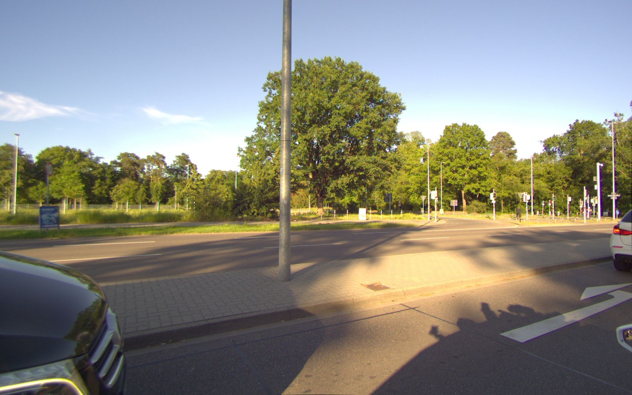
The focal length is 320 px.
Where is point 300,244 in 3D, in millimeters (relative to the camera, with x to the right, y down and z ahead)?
(-592, 1409, 10569)

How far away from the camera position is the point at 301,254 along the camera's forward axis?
8603 millimetres

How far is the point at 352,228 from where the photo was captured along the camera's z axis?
18.4 metres

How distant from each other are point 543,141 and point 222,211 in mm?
83698

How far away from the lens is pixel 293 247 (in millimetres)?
9988

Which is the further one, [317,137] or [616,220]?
[317,137]

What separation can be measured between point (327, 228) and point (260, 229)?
12.5ft

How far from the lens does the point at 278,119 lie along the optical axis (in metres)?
5.48

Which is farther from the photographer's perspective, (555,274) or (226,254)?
(226,254)

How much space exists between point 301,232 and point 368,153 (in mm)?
25603

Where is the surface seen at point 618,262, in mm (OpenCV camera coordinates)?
(6842, 1367, 7383)

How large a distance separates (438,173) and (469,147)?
873 centimetres

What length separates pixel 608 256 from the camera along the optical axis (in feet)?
24.4

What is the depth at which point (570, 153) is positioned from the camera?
76.6 m

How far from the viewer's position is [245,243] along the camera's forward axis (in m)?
10.9

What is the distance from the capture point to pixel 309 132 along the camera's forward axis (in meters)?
36.5

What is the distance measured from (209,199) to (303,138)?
1676cm

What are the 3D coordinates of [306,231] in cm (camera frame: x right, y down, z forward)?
(-58, 149, 1604)

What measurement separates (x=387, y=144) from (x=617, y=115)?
4275 centimetres

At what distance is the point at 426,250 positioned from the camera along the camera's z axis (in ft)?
29.2

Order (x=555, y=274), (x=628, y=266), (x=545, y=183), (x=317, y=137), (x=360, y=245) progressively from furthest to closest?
(x=545, y=183) → (x=317, y=137) → (x=360, y=245) → (x=628, y=266) → (x=555, y=274)

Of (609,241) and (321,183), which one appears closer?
(609,241)

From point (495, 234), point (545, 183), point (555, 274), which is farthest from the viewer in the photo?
point (545, 183)
